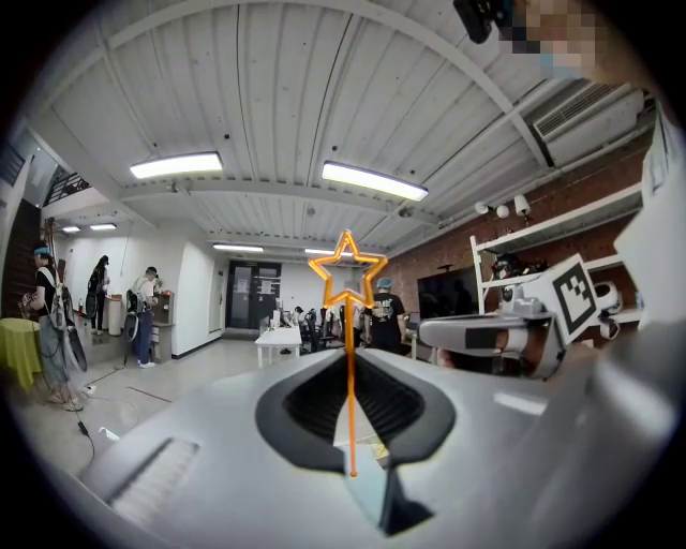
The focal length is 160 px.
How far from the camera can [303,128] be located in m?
1.226

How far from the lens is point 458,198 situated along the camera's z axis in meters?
2.188

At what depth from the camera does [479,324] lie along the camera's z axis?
0.391 ft

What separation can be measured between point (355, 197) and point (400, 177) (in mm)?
705

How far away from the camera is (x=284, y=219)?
2.991 m

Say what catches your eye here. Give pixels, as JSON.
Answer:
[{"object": "star stick", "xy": [347, 323]}]

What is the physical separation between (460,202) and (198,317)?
5888 mm

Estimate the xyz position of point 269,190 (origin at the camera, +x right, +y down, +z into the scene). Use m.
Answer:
(-1.024, -1.093, 1.901)

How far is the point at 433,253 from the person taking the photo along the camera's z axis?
9.722ft

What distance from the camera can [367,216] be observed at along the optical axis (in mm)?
2934

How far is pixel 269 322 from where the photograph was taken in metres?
2.794

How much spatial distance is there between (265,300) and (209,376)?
3070mm

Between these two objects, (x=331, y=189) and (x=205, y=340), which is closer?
(x=331, y=189)

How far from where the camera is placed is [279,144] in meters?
1.381

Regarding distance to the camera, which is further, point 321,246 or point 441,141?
point 321,246

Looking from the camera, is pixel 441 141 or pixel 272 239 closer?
pixel 441 141

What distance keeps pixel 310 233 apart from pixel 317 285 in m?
2.080

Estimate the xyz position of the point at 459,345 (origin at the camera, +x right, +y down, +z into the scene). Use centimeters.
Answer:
(10.6, 7.0, 12.6)
